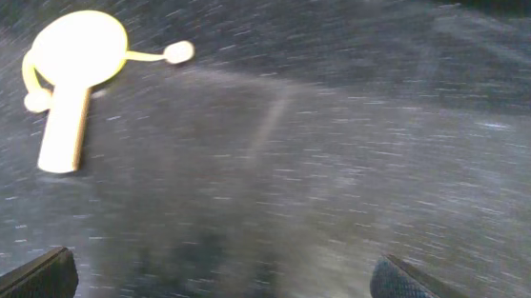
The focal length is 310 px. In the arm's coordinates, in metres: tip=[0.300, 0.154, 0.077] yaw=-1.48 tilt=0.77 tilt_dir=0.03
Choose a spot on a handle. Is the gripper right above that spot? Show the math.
Handle: at (65, 129)
Spot straight below the gripper: (217, 253)
Offset right in the image ~ -0.082 m
Offset up in the image ~ 0.060 m
Image right, in the arm's axes = (cos(yaw), sin(yaw)) = (cos(-1.48), sin(-1.48)) = (0.091, -0.996)
Image up, in the arm's axes = (-sin(yaw), cos(yaw)) = (0.996, 0.091)
Move = offset right * image right + offset up * image up = -0.082 * (0.091, -0.996) + 0.060 * (0.996, 0.091) = (0.052, 0.087) m
Goal = tip + move = (0.300, 0.154) + (0.052, 0.087) = (0.352, 0.241) m
Distance to move = sqrt(0.052**2 + 0.087**2) = 0.101 m
Lined up (within 0.02 m)? 0.101 >= 0.02, so no
